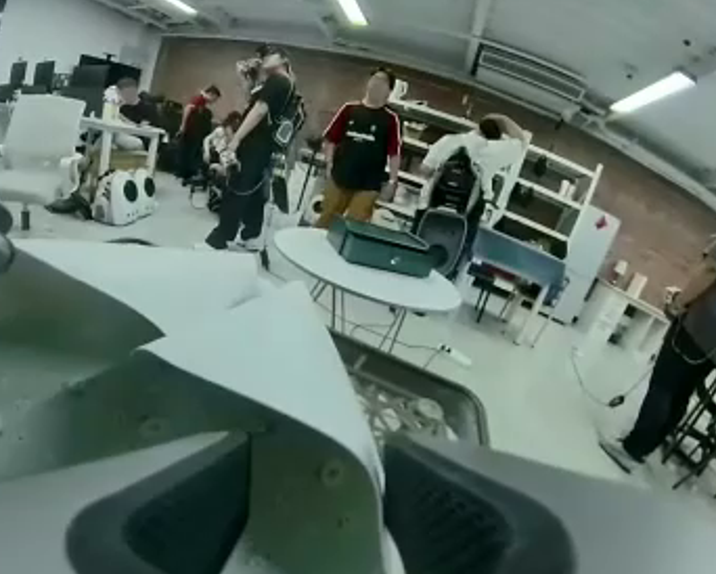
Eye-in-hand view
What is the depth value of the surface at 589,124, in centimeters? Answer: 342.5 centimeters.
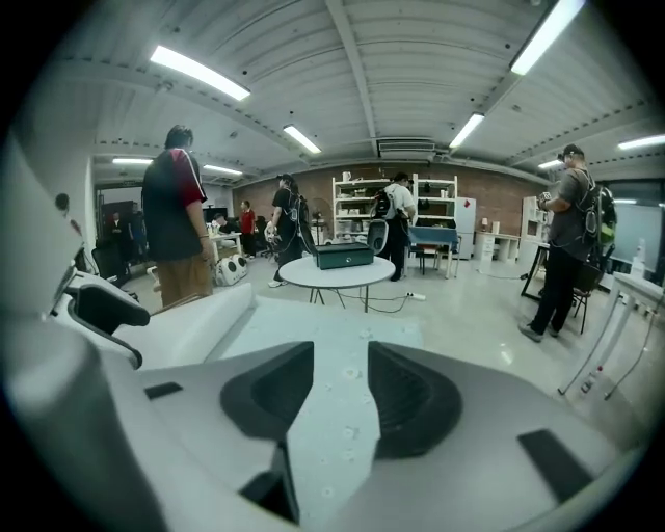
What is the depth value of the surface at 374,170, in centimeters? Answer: 388.0 centimeters.
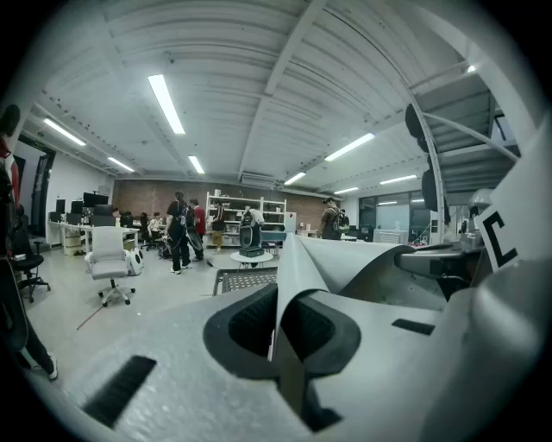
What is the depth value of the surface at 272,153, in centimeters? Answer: 324.2 centimeters.
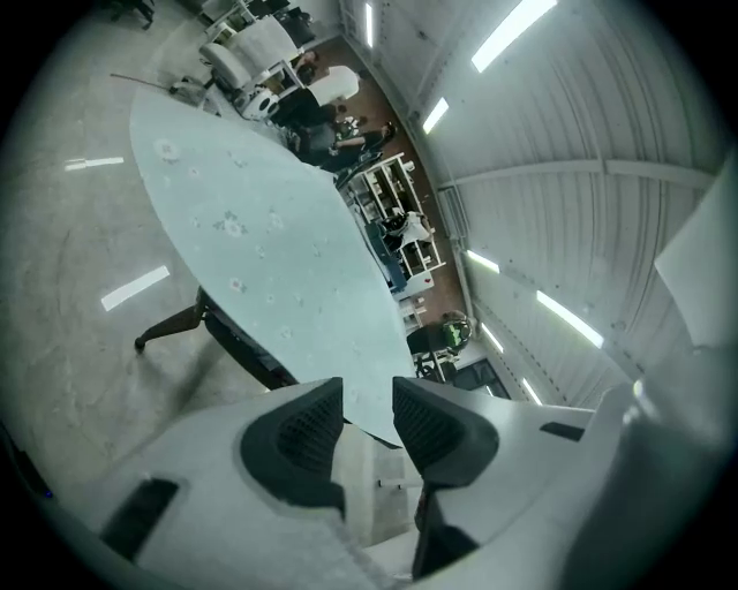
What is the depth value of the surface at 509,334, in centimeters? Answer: 382.0 centimeters.
